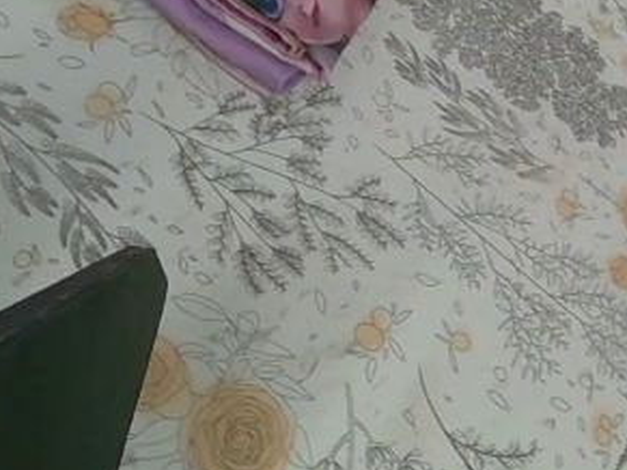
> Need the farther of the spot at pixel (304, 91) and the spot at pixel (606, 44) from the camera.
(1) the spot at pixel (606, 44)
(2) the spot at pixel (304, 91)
1
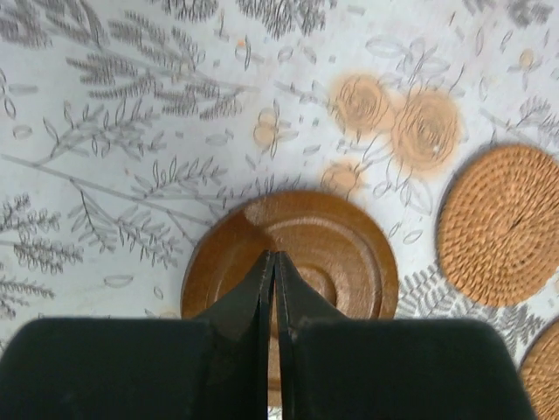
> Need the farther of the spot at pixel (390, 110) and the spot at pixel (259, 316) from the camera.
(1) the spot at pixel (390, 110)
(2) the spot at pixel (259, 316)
1
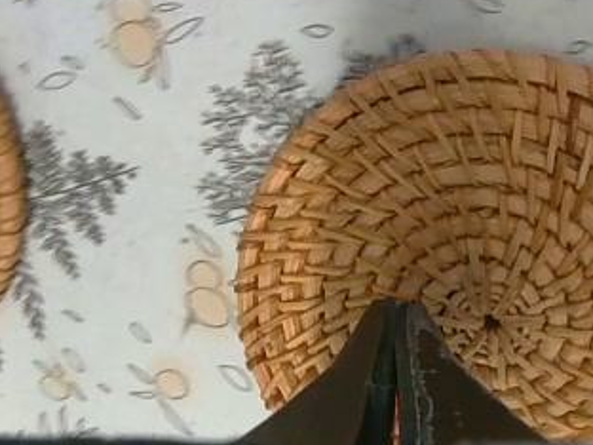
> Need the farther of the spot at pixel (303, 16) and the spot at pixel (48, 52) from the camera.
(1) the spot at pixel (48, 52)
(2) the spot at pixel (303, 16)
1
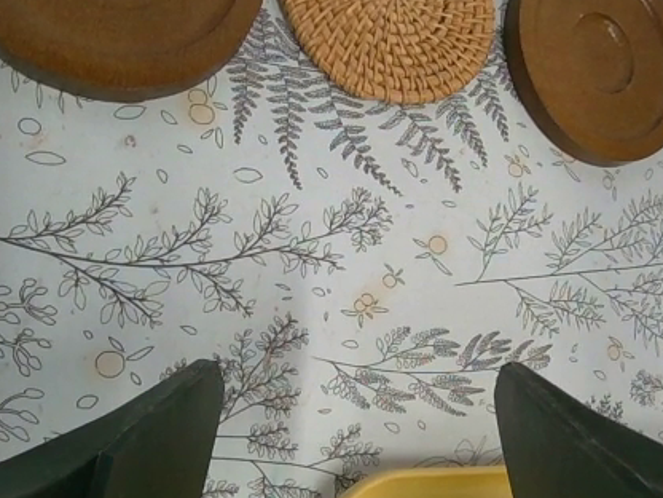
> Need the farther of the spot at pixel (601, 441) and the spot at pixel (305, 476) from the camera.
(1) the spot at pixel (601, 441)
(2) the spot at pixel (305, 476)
2
